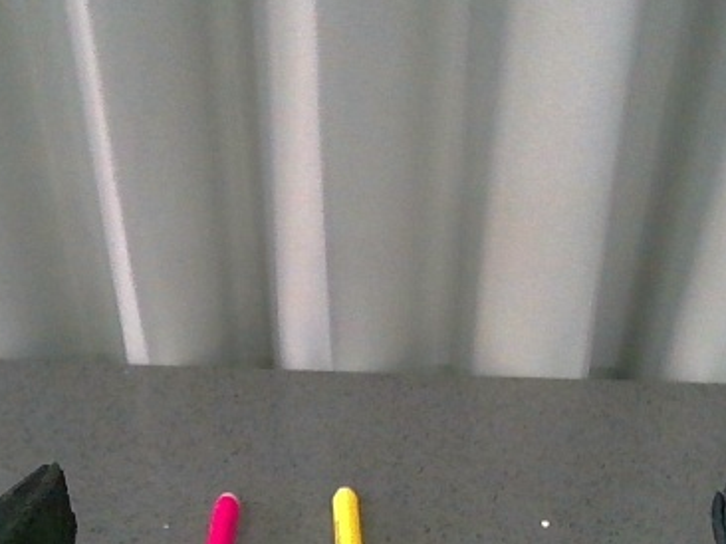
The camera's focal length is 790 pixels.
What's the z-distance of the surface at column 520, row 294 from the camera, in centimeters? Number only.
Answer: 62.1
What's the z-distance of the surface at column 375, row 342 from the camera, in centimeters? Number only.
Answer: 65.8
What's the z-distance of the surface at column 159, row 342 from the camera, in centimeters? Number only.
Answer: 65.0
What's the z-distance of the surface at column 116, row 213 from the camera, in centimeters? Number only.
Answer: 58.5
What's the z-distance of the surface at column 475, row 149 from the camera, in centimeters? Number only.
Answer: 60.2
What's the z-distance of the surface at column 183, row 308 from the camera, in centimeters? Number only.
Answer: 64.9
